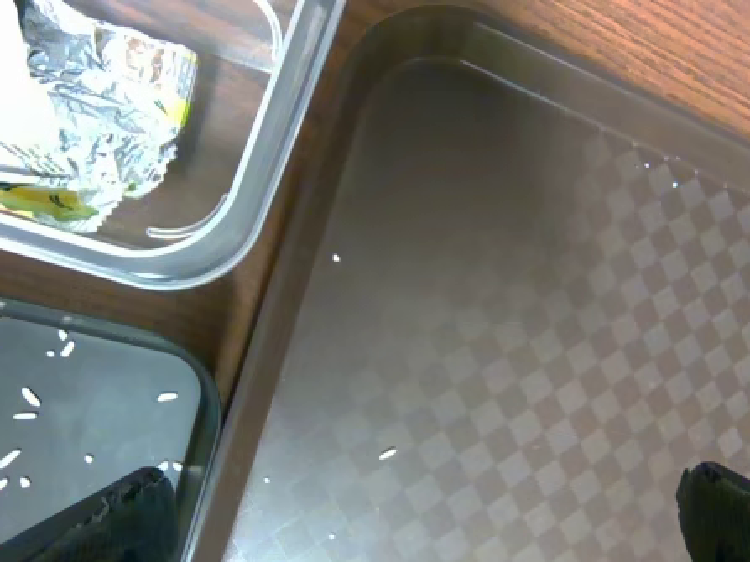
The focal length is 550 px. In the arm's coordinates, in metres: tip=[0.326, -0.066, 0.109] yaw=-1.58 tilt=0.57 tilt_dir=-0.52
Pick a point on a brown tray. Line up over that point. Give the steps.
Brown tray: pixel (589, 304)
Where the gripper would land: (329, 402)
Gap right in the image ≈ 0.112 m
Gap up in the image ≈ 0.038 m
Image right, in the arm's axes = (cos(yaw), sin(yaw)) = (cos(-1.58), sin(-1.58)) = (-0.009, -1.000)
Image up, in the arm's axes = (-sin(yaw), cos(yaw)) = (1.000, -0.009)
Move = gap right × image right + gap up × image up = 0.112 × (-0.009, -1.000) + 0.038 × (1.000, -0.009) = (0.037, -0.112) m
Target = tip + move = (0.326, -0.066) + (0.037, -0.112) = (0.363, -0.178) m
Length of the move = √(0.037² + (-0.112)²) = 0.118 m
Lined up before the move (within 0.02 m)? 0.118 ≥ 0.02, so no
